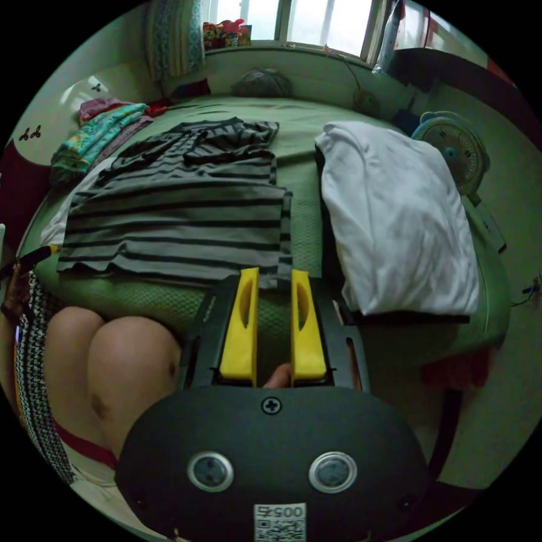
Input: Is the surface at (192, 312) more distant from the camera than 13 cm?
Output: Yes
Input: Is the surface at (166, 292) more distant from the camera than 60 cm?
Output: No
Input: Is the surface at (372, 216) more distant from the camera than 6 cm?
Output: Yes
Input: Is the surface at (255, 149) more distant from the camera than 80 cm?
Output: No
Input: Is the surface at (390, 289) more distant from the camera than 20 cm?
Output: No
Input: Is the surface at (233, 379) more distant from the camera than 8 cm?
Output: No
